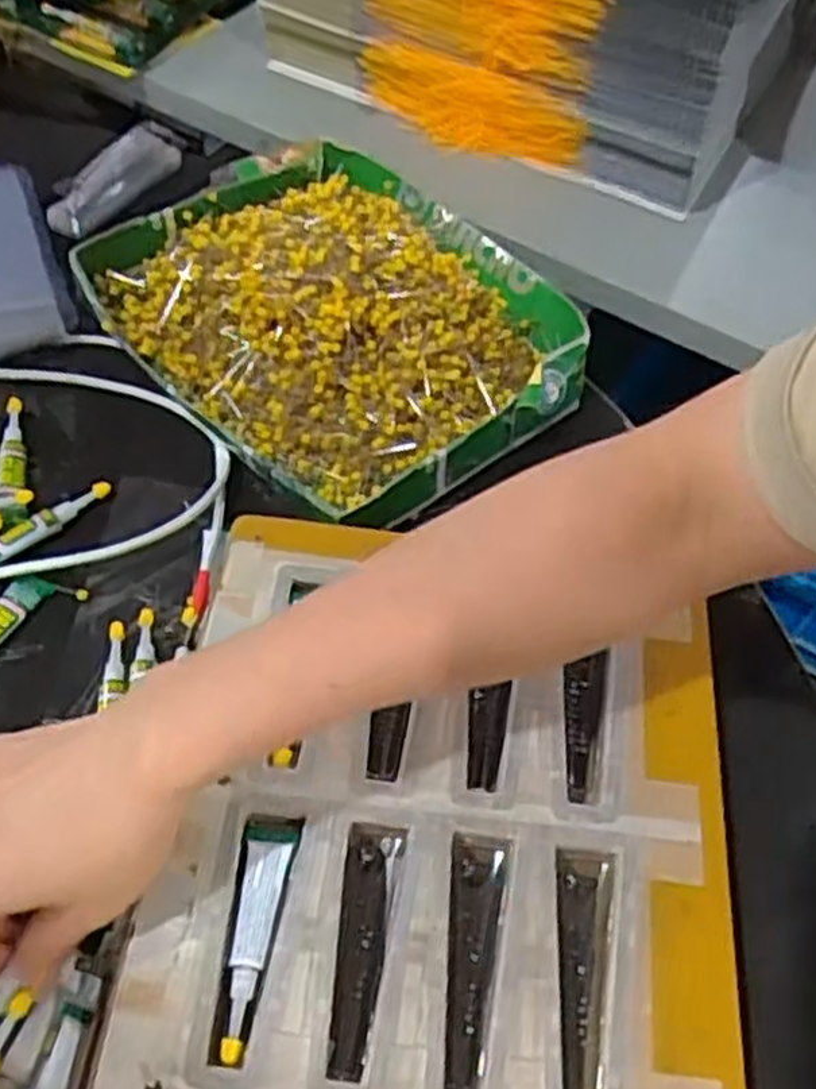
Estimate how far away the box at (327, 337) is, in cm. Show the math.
Endpoints: (71, 258), (580, 393)
Physical span ≈ 30.8 cm
Span in the image = √((580 - 71)² + (393 - 258)²) = 527 px
Focal length ≈ 990 px
Depth = focal length × physical span / span in the image = 990 × 30.8 / 527 = 57.9 cm
